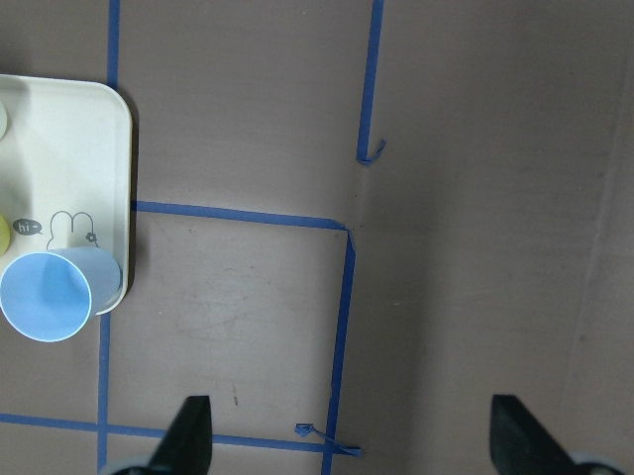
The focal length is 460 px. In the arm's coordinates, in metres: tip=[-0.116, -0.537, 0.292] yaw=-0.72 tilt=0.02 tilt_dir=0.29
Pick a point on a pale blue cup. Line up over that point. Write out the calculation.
Pale blue cup: at (52, 289)
Where the gripper would land: (331, 267)
Gap right in the picture ≈ -0.264 m
Gap up in the picture ≈ -0.010 m
Picture right, in the arm's axes = (cos(yaw), sin(yaw)) = (cos(-0.72), sin(-0.72)) = (0.752, -0.659)
Picture up, in the arm's axes = (-sin(yaw), cos(yaw)) = (0.659, 0.752)
Move = gap right × picture right + gap up × picture up = -0.264 × (0.752, -0.659) + (-0.010) × (0.659, 0.752) = (-0.205, 0.166) m
New position = tip + move = (-0.116, -0.537) + (-0.205, 0.166) = (-0.321, -0.371) m
Distance to move = √((-0.205)² + 0.166²) = 0.264 m
Lined up already (within 0.02 m)? 0.264 ≥ 0.02, so no
